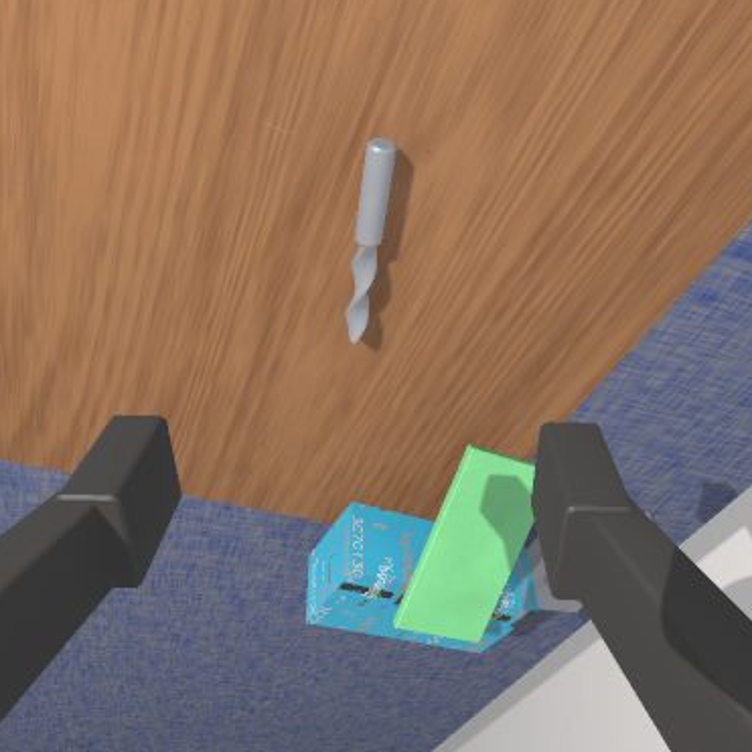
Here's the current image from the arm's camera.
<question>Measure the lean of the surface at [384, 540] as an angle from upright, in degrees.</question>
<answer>0 deg</answer>
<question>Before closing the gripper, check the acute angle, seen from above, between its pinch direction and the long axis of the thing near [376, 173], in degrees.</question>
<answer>81 deg</answer>
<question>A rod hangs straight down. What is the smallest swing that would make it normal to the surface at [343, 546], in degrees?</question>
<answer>90 deg</answer>
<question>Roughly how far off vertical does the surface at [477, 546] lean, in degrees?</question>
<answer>59 deg</answer>
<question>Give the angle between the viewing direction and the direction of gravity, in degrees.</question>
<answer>46 deg</answer>
